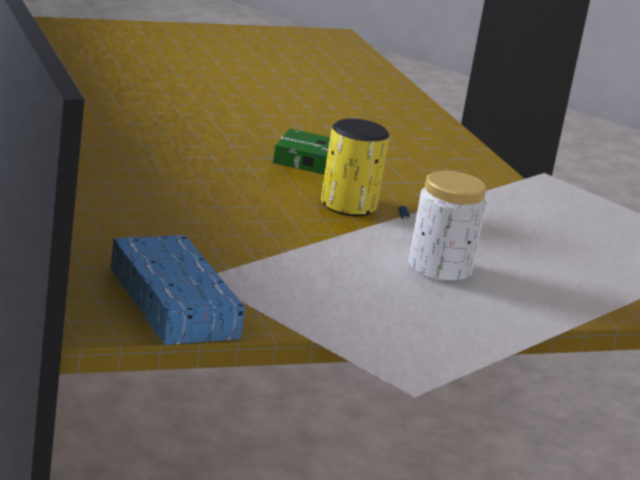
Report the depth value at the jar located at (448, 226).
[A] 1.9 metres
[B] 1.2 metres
[A] 1.9 metres
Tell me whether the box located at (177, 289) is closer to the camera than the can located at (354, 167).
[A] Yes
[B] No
[A] Yes
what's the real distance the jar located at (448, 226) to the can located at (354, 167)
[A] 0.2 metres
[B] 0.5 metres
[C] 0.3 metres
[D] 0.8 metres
[A] 0.2 metres
